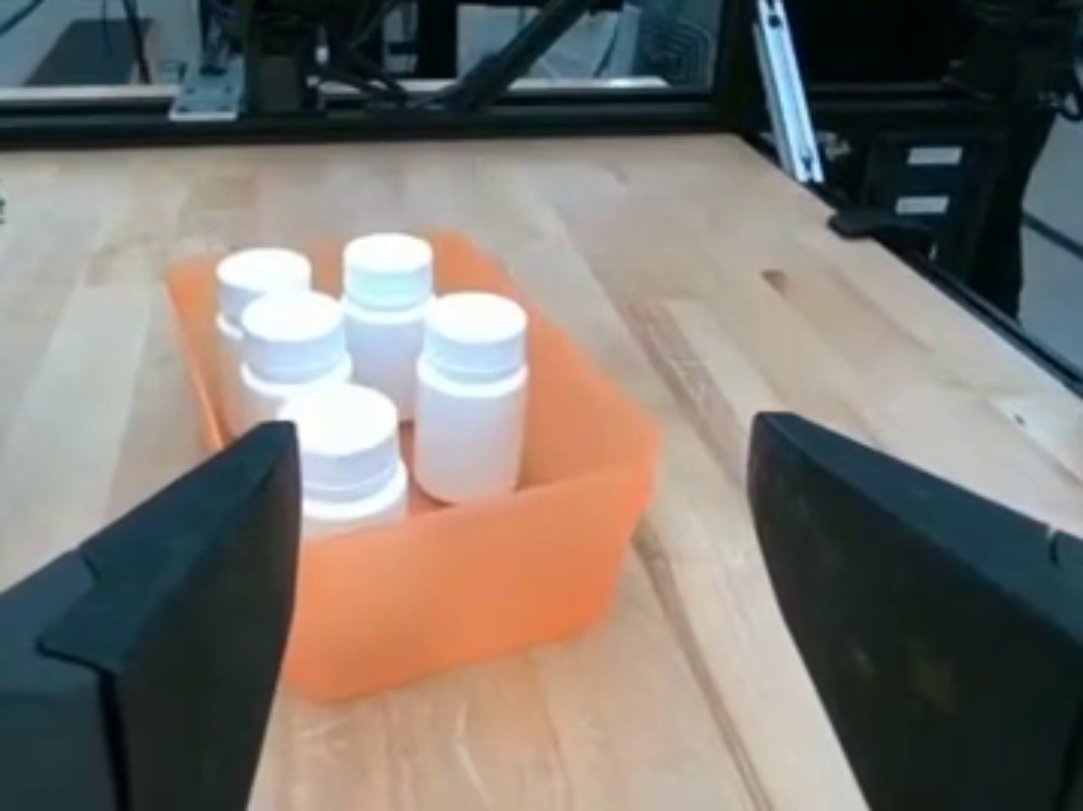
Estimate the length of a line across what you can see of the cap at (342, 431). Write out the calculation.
True size ≈ 3.6 cm
Edge pixels: (327, 384), (364, 494)
Size in the image = √((364 - 327)² + (494 - 384)²) = 116 px
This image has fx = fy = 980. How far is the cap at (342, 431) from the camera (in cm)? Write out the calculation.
Distance from the camera = focal length · true size / size in the image = 980 · 3.6 / 116 = 30.4 cm
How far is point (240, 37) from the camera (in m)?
0.717
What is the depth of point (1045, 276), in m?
2.146
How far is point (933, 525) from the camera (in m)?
0.075
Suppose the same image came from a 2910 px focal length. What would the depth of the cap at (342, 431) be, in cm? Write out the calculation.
Distance from the camera = focal length · true size / size in the image = 2910 · 3.6 / 116 = 90.3 cm
